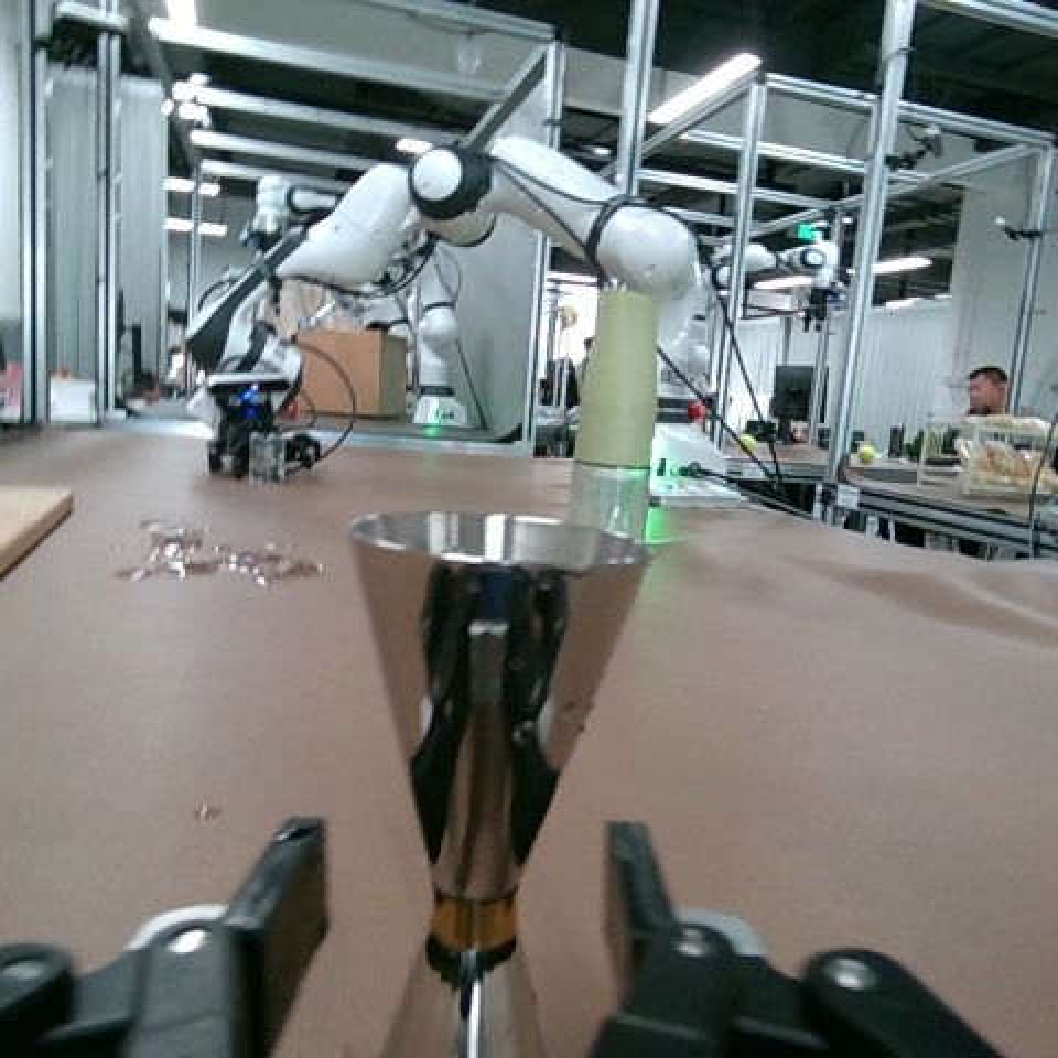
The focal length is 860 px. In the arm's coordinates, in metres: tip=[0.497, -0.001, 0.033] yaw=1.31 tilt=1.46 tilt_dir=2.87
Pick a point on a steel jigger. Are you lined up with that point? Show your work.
Steel jigger: pixel (497, 660)
Where the gripper would land if lowered vertically: below the picture
Error right in the picture ~ 0.004 m
Error up in the picture ~ -0.029 m, after correcting for the viewing angle (in raw pixels, the point is above the landing spot)
Picture right, in the arm's axes = (cos(yaw), sin(yaw)) = (cos(1.31), sin(1.31)) = (0.258, 0.966)
Picture up, in the arm's axes = (-sin(yaw), cos(yaw)) = (-0.966, 0.258)
Move = error right * picture right + error up * picture up = 0.004 * (0.258, 0.966) + (-0.029) * (-0.966, 0.258) = (0.029, -0.004) m
Goal = tip + move = (0.497, -0.001) + (0.029, -0.004) = (0.526, -0.005) m
Distance to move = sqrt(0.029**2 + (-0.004)**2) = 0.029 m
Lined up (within 0.02 m)? 0.029 >= 0.02, so no
